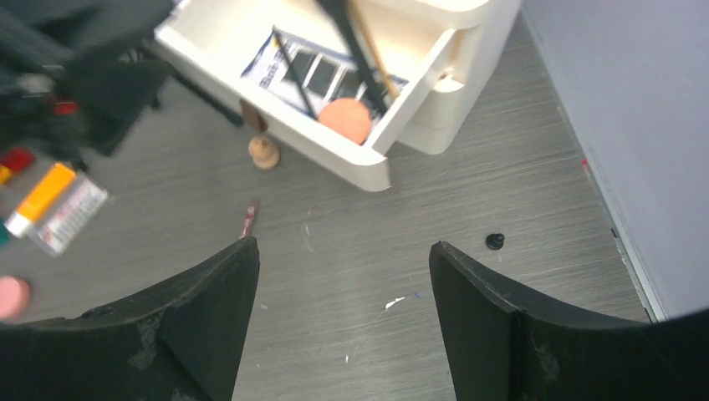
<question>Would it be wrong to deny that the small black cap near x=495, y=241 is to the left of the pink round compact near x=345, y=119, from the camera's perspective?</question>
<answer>no</answer>
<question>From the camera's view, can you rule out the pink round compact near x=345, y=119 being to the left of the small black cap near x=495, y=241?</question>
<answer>no</answer>
